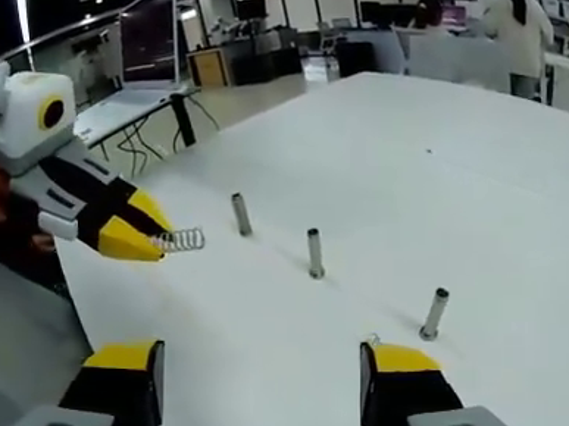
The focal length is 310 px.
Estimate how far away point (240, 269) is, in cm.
35.0
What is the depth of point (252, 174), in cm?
54.0
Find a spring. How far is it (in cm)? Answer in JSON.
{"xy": [185, 240], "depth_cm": 22.3}
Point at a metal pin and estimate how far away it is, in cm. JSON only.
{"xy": [430, 329], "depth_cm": 22.0}
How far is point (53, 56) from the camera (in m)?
4.629
